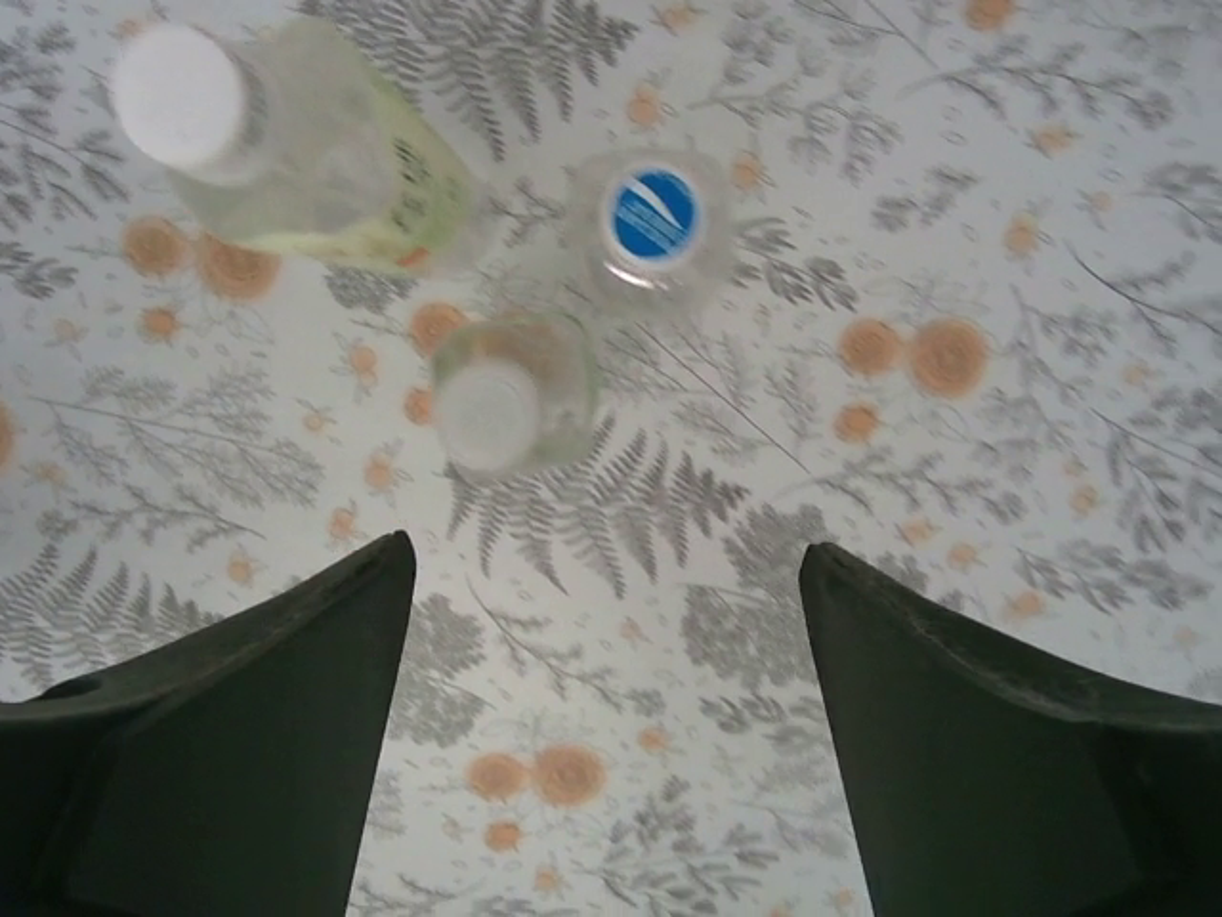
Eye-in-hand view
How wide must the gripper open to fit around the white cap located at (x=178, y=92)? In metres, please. 0.029 metres
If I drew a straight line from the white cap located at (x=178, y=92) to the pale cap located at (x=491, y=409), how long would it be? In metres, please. 0.109 metres
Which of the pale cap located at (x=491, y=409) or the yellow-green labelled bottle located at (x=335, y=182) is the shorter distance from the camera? The yellow-green labelled bottle
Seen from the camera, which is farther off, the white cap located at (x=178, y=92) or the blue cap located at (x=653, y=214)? The blue cap
